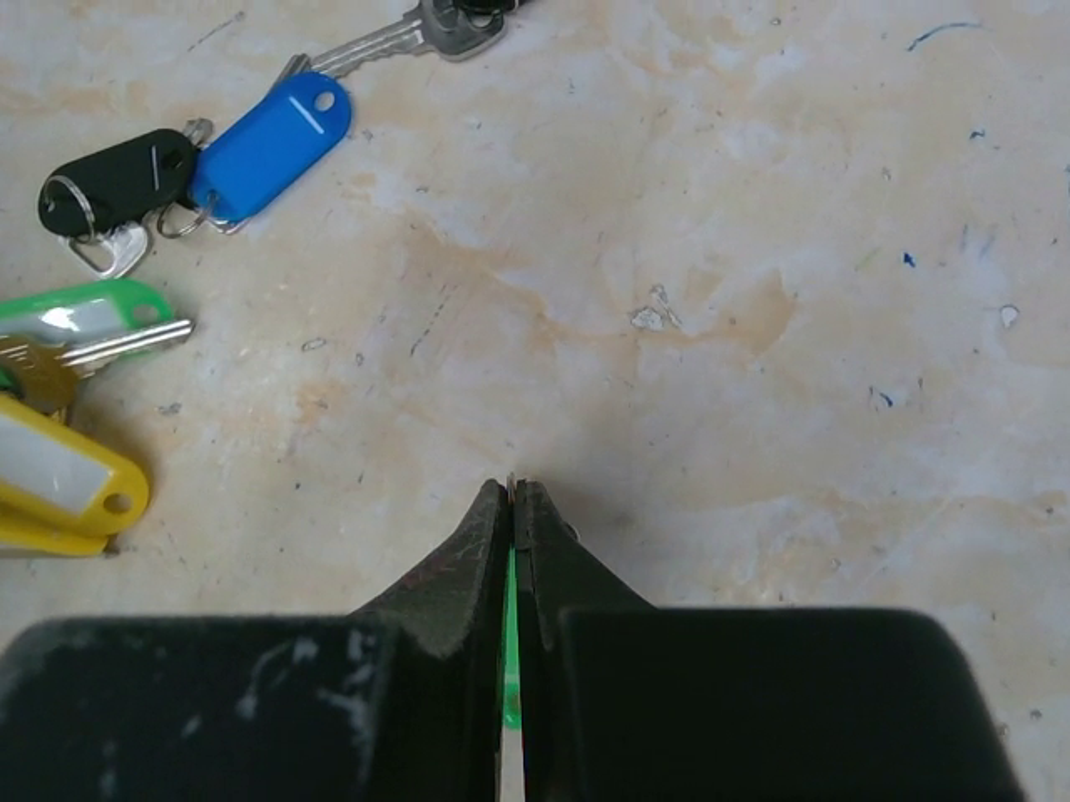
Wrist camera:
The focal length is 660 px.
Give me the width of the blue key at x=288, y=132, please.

Something like 2.2 centimetres.

